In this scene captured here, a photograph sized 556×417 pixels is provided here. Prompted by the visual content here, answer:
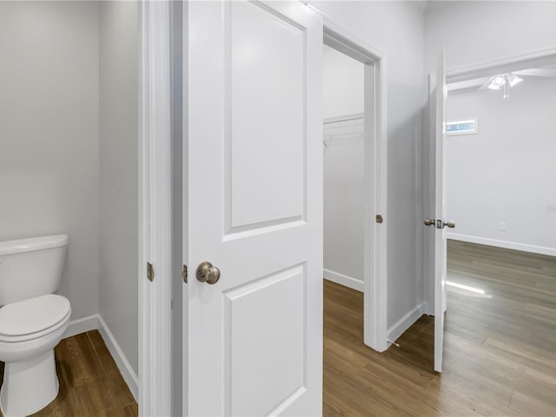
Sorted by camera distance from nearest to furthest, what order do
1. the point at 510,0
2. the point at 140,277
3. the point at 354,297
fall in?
the point at 140,277 → the point at 510,0 → the point at 354,297

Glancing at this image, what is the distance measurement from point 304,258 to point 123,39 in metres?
1.57

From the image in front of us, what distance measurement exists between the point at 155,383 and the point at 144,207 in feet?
2.02

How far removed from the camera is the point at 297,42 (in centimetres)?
125

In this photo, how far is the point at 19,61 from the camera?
1855 mm

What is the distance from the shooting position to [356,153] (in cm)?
314

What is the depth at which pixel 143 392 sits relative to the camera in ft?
3.30

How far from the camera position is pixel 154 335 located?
3.28ft

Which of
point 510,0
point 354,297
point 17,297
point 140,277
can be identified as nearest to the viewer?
point 140,277

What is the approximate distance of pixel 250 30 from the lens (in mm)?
1055

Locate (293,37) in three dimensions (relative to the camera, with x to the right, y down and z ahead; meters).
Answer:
(0.06, -0.72, 1.23)

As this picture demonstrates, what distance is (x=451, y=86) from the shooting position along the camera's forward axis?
500 centimetres

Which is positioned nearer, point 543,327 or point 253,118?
point 253,118

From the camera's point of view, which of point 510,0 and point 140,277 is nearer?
point 140,277

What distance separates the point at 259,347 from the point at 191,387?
0.29 m

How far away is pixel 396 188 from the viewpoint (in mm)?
2223

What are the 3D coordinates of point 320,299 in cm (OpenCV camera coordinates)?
(21, 44, 143)

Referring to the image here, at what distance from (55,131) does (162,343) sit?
5.99 feet

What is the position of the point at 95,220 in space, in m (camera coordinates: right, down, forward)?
(-1.40, 0.09, 2.20)

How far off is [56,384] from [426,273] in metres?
2.74

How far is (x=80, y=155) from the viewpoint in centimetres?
210

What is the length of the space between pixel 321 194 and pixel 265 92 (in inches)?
21.4

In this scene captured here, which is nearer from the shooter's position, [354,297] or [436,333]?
[436,333]
